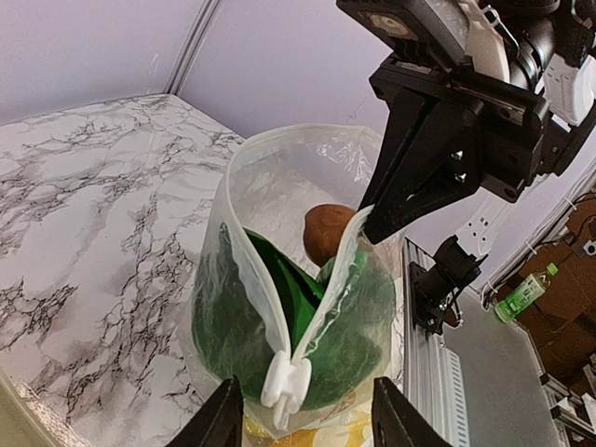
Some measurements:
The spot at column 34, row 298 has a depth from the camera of 20.7 cm.
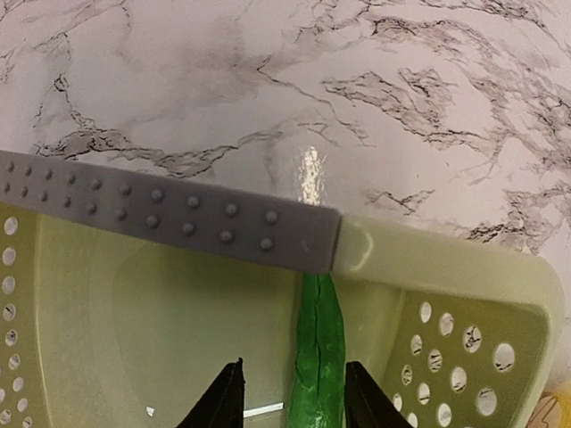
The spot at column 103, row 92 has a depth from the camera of 12.7 cm.
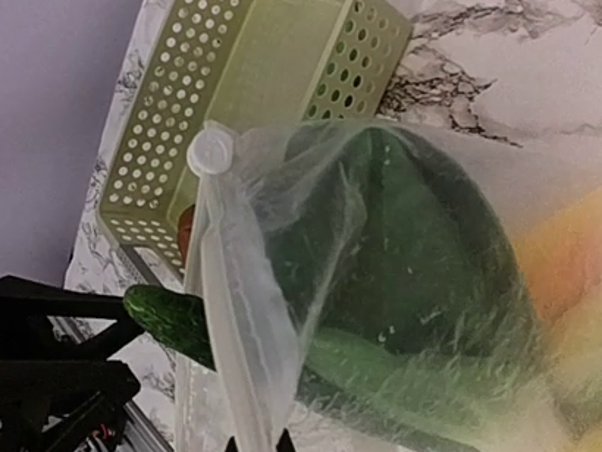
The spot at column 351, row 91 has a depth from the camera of 33.1 cm.
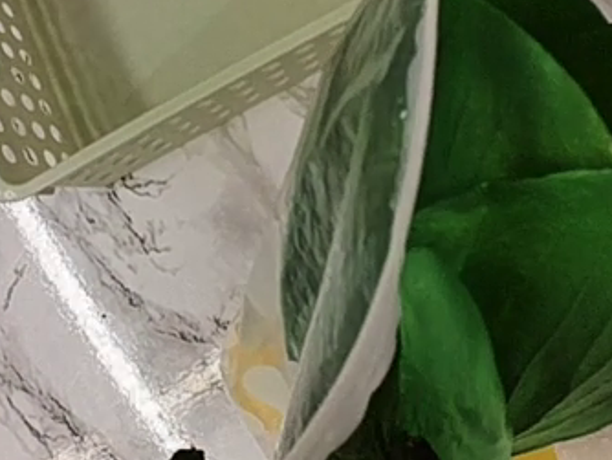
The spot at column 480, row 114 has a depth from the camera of 9.9 cm.
